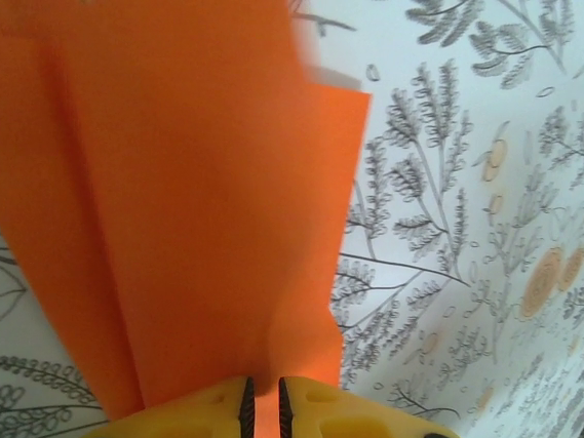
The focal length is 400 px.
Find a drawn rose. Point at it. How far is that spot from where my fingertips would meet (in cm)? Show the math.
Where the fingertips would meet: pixel (266, 393), depth ≈ 9.4 cm
Drawn rose: pixel (544, 279), depth ≈ 20.0 cm
Forward = object depth - fingertip depth = 20.0 - 9.4 = 10.6 cm
Right of the fingertips ≈ 14.2 cm
Down from the fingertips ≈ -1.8 cm
Total distance = √(forward² + right² + down²) = √(10.6² + 14.2² + (-1.8)²) = 17.8 cm
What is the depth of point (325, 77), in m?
0.08
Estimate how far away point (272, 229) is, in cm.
7.9
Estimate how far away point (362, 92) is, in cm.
8.4
